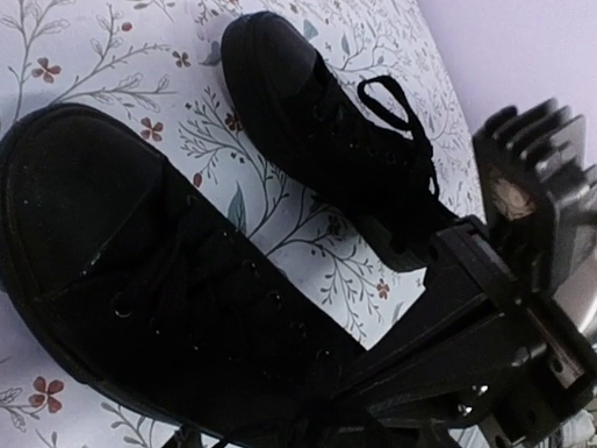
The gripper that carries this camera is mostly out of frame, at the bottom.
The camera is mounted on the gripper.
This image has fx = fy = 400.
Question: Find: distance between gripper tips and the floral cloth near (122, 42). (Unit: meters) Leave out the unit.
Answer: 0.205

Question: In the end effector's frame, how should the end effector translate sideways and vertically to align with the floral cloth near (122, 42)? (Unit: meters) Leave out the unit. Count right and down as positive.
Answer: [-0.100, -0.108]

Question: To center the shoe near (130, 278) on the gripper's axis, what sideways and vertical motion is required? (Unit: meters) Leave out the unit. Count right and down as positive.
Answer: [-0.059, -0.025]

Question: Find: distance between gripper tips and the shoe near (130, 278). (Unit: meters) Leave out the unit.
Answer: 0.076

